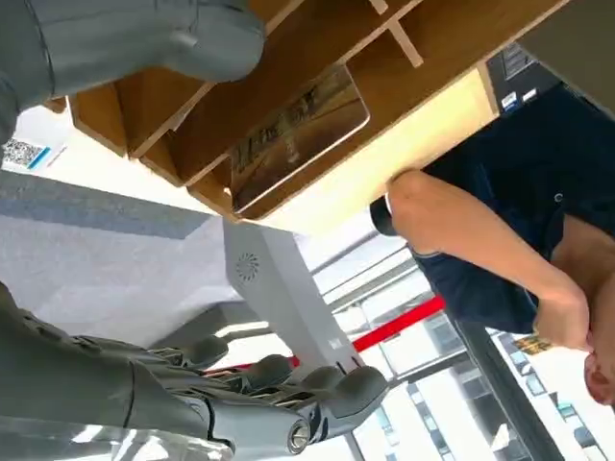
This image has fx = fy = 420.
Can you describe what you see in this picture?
The tilted view shows grey robotic fingers near a wooden unit with compartments, with a person in dark clothing beside it and bright windows in the background.
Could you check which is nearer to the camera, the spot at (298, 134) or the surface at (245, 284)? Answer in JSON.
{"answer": "spot at (298, 134)"}
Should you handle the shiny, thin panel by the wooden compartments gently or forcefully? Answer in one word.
Gently
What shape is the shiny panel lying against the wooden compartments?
It is a rectangle with rounded corners.
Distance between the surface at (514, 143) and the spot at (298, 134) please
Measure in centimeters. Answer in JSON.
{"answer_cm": 60.2}
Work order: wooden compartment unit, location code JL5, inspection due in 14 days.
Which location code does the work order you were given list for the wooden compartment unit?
The work order lists location code JL5.
